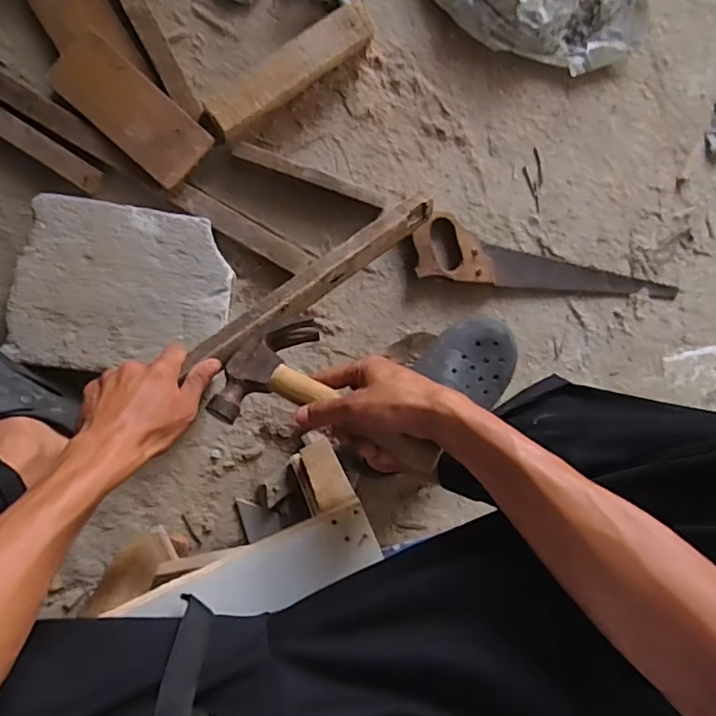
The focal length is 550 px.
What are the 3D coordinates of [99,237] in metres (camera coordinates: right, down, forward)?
(-0.304, -0.140, 0.624)

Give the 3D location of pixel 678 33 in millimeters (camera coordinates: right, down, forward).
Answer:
(459, -466, 827)

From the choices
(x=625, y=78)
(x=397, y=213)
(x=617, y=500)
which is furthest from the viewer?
(x=625, y=78)

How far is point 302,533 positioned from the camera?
0.523 m

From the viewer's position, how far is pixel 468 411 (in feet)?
1.339

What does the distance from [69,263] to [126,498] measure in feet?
1.011

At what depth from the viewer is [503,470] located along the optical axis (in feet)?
1.262

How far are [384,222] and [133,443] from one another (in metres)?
0.349

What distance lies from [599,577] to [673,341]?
0.613 metres

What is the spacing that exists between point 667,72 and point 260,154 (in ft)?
1.973

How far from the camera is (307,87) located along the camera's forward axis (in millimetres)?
709

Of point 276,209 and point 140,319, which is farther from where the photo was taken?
point 276,209

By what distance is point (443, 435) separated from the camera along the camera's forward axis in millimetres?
416

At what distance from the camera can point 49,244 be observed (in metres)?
0.620

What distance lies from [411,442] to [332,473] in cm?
19.6

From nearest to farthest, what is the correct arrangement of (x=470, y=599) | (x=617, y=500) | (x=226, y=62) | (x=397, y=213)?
(x=617, y=500) → (x=470, y=599) → (x=397, y=213) → (x=226, y=62)

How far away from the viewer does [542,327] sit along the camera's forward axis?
2.649 feet

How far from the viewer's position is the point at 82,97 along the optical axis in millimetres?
662

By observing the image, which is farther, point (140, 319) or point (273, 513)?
point (273, 513)

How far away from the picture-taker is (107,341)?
631mm

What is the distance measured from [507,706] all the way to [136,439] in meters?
0.338

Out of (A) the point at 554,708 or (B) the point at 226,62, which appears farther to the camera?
(B) the point at 226,62

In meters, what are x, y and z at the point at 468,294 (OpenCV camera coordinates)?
(0.152, -0.088, 0.780)
